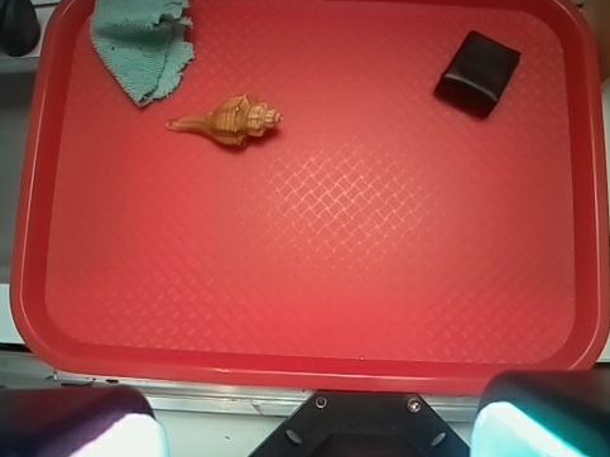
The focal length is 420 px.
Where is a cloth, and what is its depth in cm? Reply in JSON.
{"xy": [143, 37], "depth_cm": 30.2}
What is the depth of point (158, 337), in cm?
29.8
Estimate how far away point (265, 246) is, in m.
0.302
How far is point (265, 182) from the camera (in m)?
0.305
